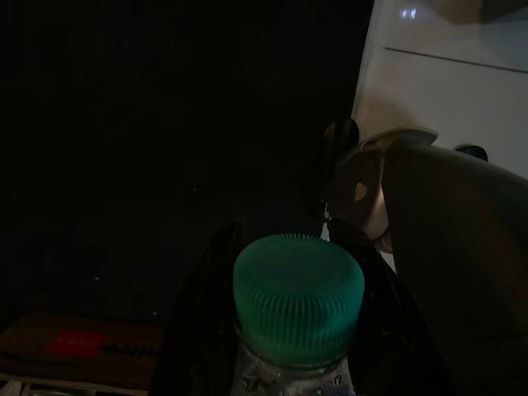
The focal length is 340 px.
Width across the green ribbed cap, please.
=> Roughly 27 mm.
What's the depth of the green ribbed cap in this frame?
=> Roughly 68 mm.
